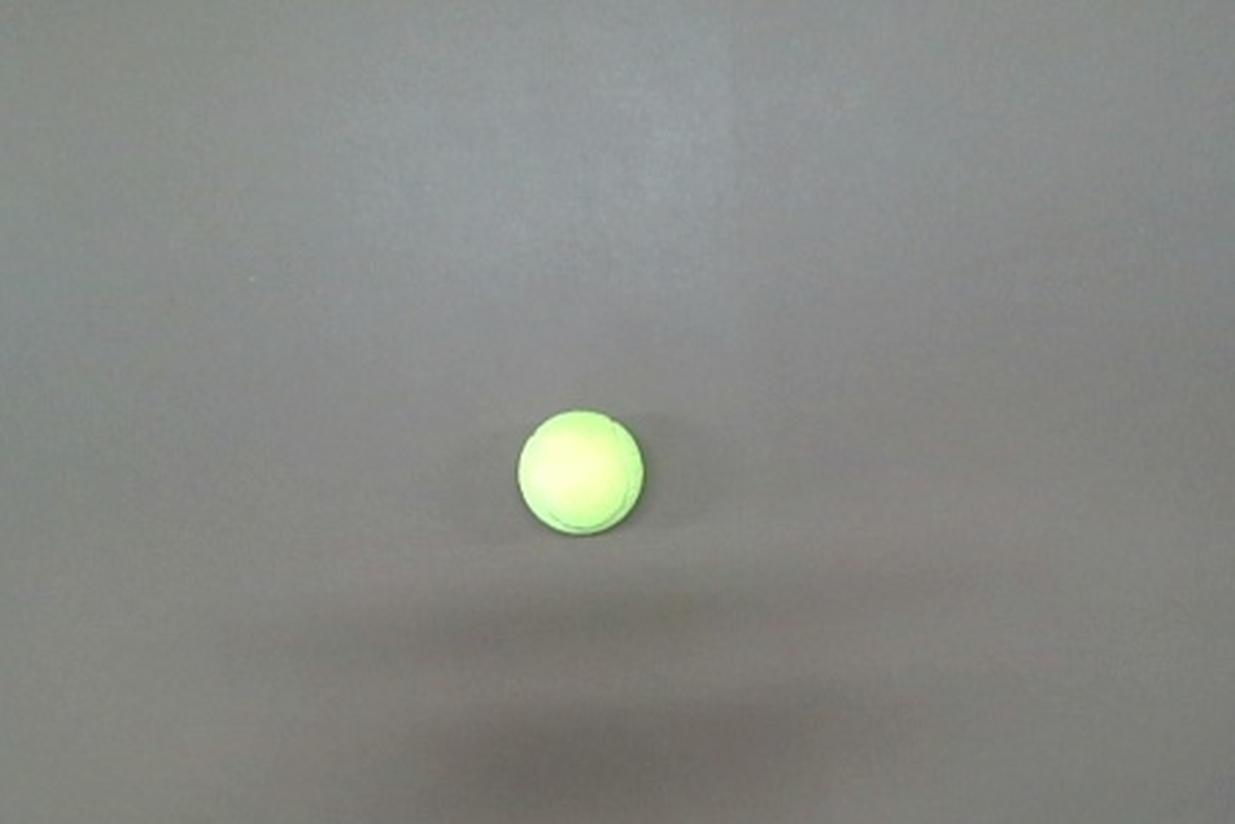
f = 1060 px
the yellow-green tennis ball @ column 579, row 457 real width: 64 mm.
